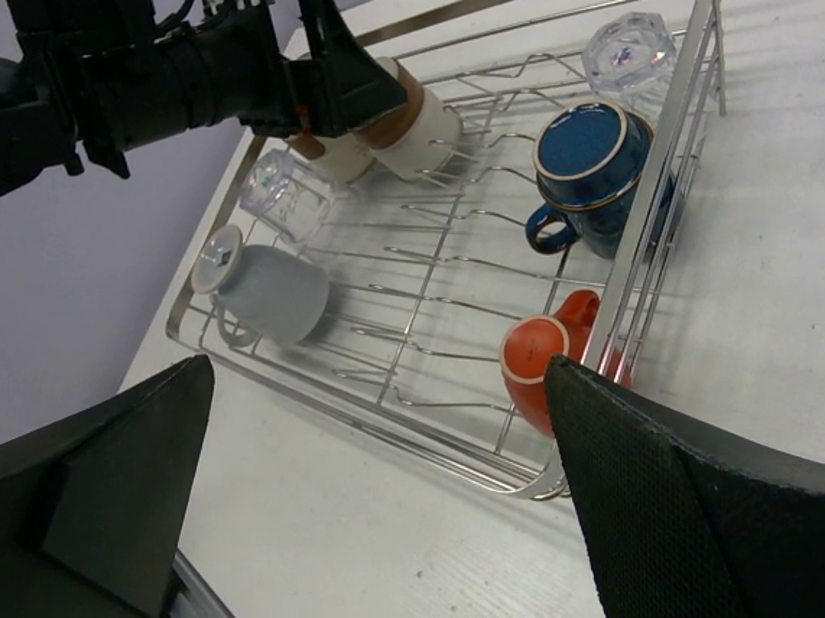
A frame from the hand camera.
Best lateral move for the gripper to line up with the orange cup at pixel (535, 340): right.
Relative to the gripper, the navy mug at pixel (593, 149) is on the right.
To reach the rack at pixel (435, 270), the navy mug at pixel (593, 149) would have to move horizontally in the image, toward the left.
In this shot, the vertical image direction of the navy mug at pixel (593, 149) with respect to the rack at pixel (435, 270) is up.
